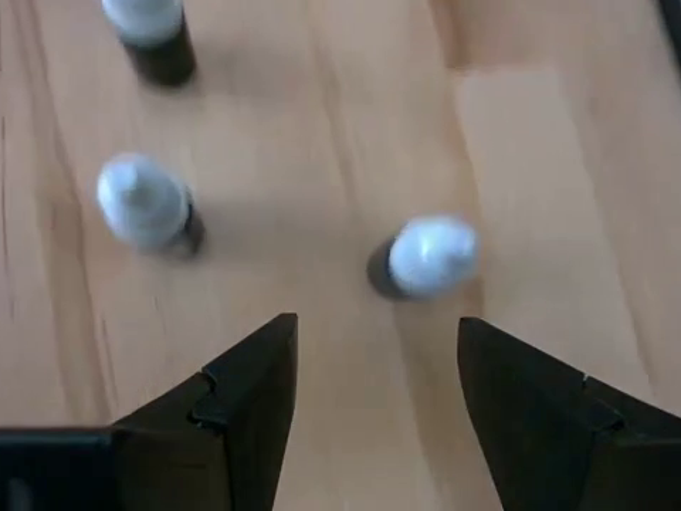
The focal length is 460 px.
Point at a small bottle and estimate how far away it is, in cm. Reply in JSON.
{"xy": [153, 27], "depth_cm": 11.1}
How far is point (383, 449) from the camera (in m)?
0.14
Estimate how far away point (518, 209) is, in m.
0.16
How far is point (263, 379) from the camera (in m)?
0.07
